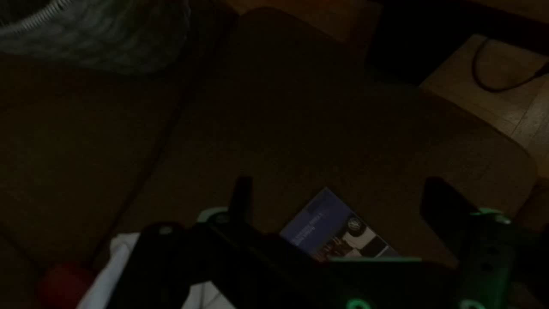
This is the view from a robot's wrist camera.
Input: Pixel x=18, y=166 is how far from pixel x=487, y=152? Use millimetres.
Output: 810
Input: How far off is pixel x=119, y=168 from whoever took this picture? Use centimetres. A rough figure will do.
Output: 57
